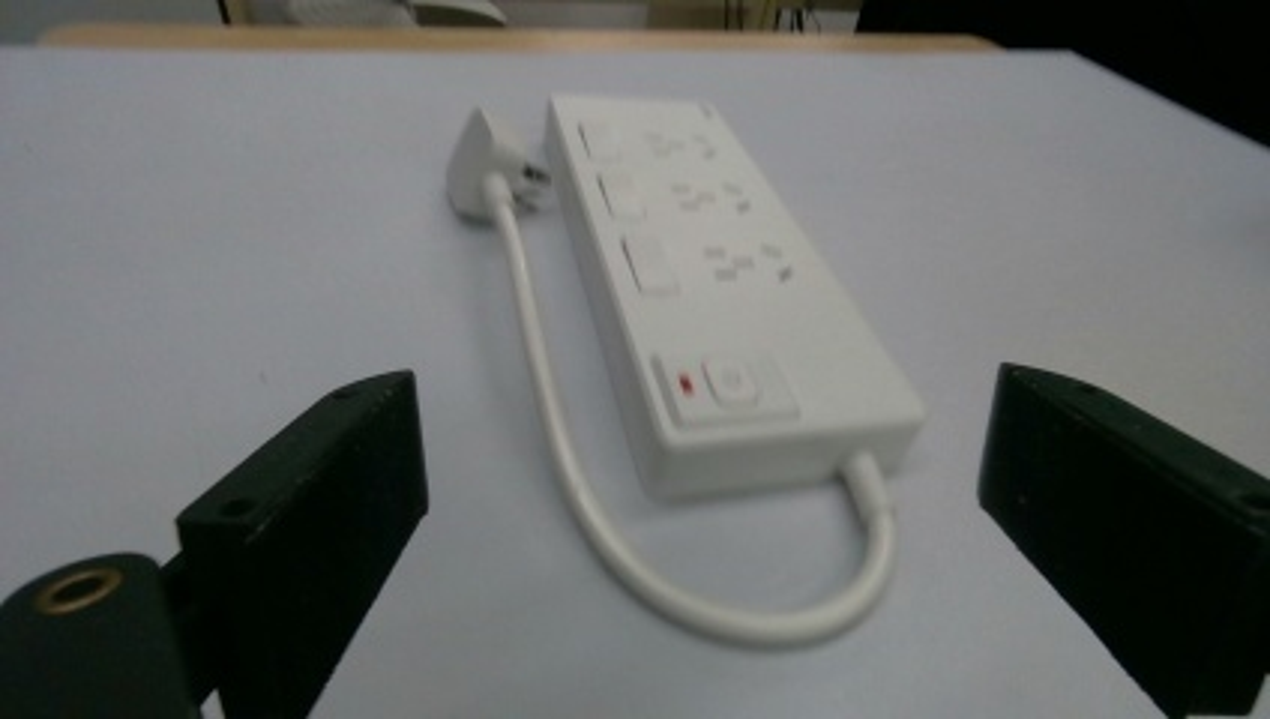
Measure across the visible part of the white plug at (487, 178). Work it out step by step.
Actual size ≈ 3.6 cm
Endpoints: (462, 212), (516, 140)
Size in pixels = √((516 − 462)² + (212 − 140)²) = 90 px
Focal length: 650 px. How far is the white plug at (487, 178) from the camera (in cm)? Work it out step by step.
Depth = focal length × actual size ÷ size in pixels = 650 × 3.6 ÷ 90 = 26.0 cm
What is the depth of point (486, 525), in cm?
17.2
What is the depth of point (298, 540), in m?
0.068
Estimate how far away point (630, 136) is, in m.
0.294
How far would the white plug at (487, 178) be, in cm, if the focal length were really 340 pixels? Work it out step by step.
Depth = focal length × actual size ÷ size in pixels = 340 × 3.6 ÷ 90 = 13.6 cm
